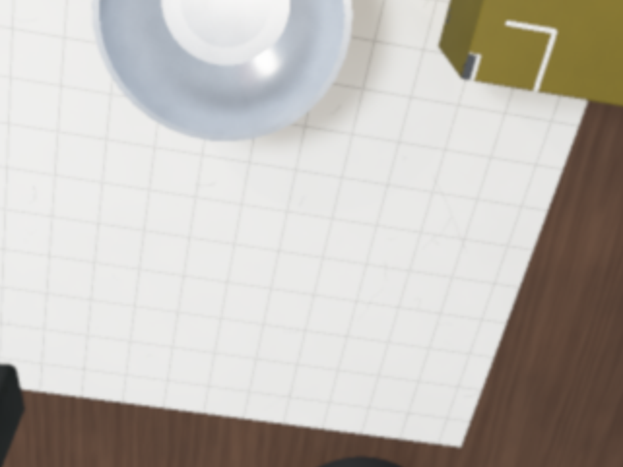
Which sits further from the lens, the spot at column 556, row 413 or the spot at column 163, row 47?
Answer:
spot at column 556, row 413
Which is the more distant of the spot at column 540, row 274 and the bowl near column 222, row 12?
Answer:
spot at column 540, row 274
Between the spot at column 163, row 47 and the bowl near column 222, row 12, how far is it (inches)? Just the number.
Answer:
1.2
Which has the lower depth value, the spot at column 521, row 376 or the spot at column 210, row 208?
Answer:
spot at column 210, row 208
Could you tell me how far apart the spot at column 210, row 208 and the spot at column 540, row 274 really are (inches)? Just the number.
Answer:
7.3
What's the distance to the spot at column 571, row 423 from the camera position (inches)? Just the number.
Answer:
19.9
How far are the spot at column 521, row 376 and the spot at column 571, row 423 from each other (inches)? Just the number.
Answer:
2.0
